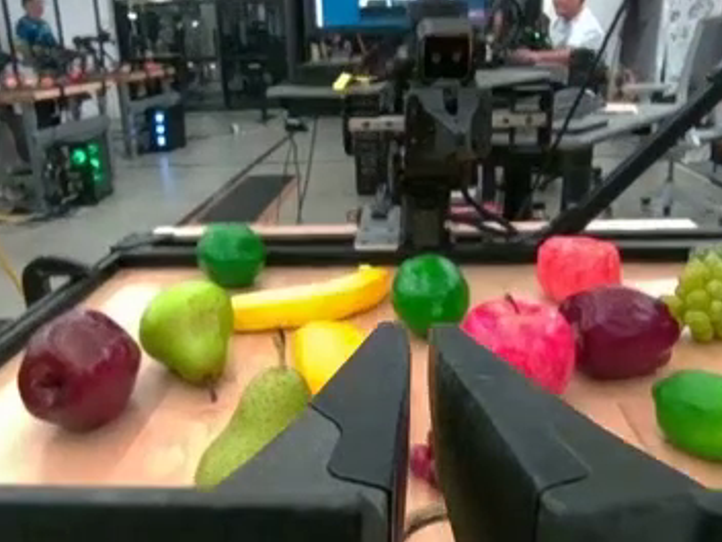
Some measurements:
does the tool need to go right to center on the green pear located at (187, 323)
Answer: no
Along the gripper's pointing direction, would the green pear located at (187, 323) lie beyond a 200 millimeters advance?
Answer: yes
